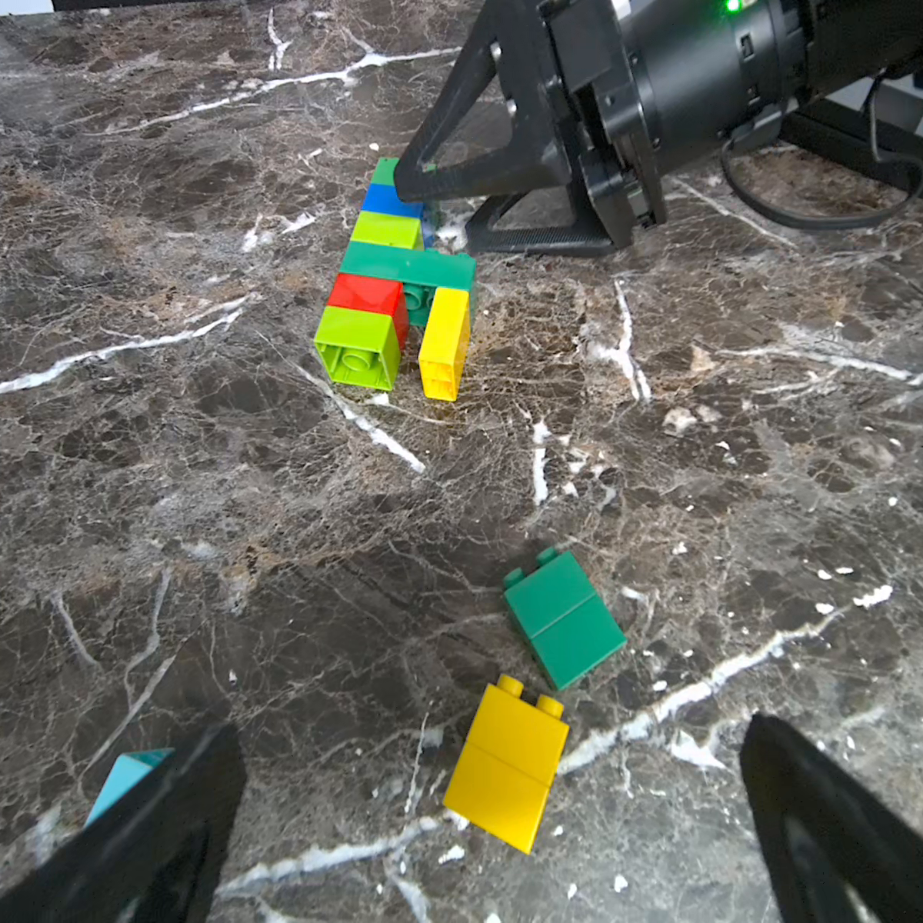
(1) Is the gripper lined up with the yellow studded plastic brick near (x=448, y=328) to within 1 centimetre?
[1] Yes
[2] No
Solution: 2
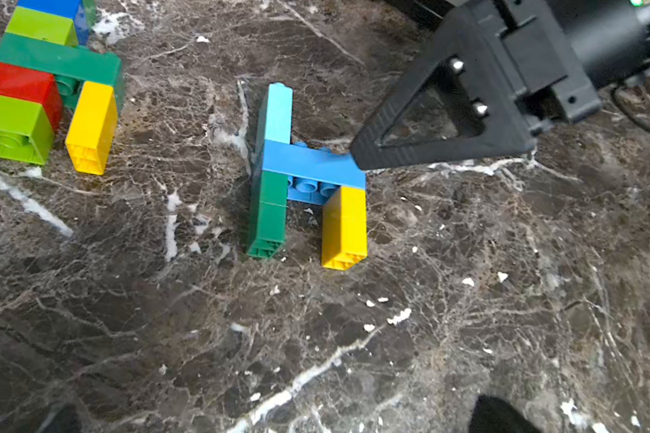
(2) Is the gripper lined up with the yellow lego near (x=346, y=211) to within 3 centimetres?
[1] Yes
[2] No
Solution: 2
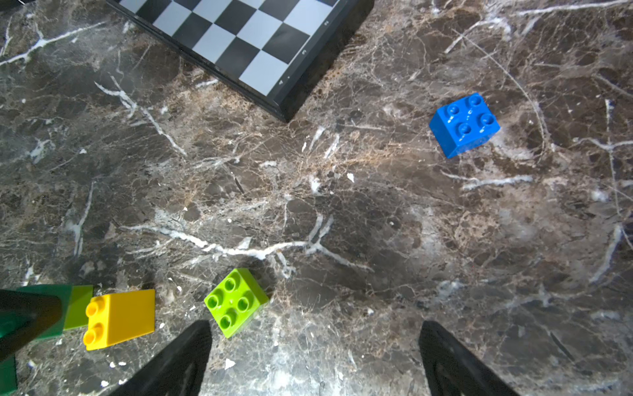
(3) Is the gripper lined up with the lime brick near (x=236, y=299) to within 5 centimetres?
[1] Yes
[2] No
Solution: 2
